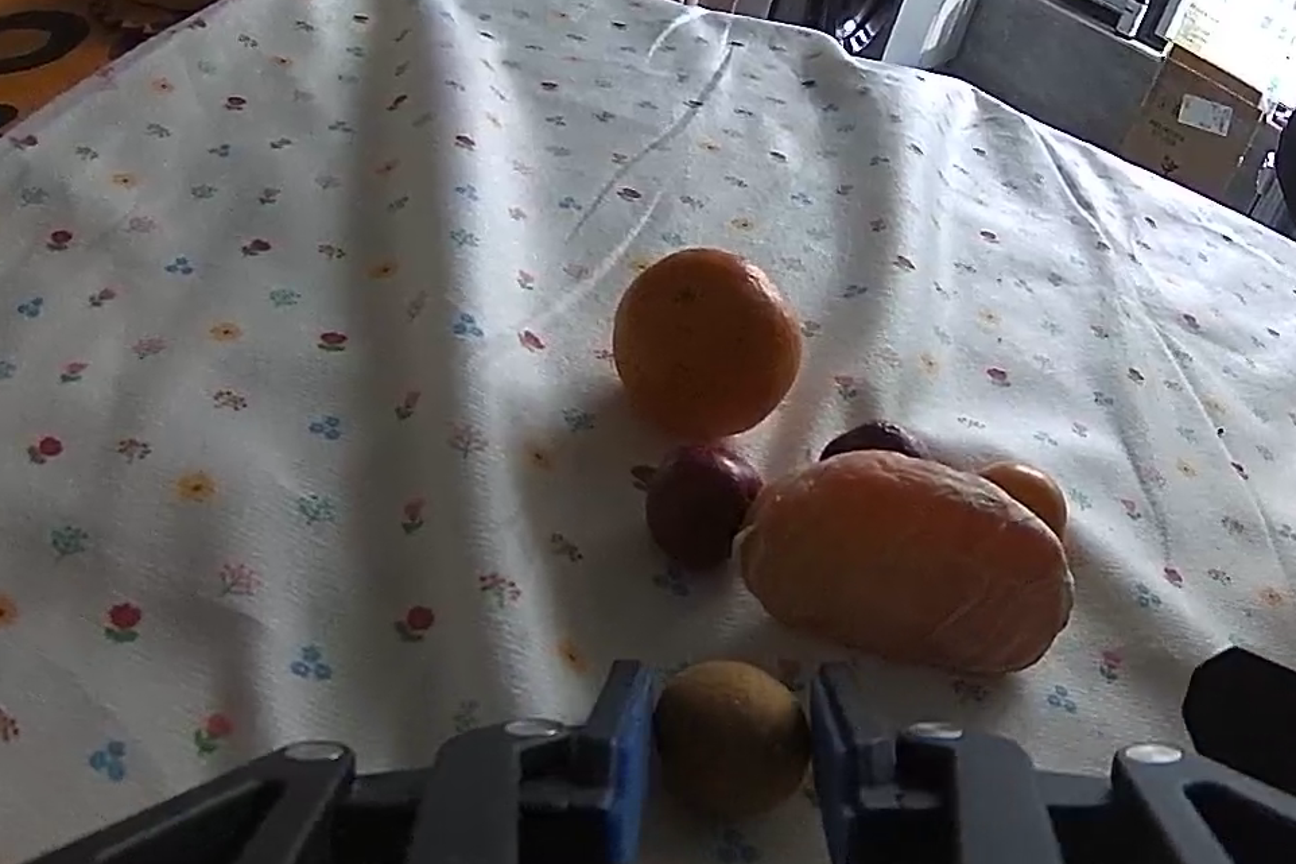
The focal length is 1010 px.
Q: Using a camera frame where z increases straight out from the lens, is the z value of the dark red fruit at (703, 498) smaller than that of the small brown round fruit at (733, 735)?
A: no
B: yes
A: A
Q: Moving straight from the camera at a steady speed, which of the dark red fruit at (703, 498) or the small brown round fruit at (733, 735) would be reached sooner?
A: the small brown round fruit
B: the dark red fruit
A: A
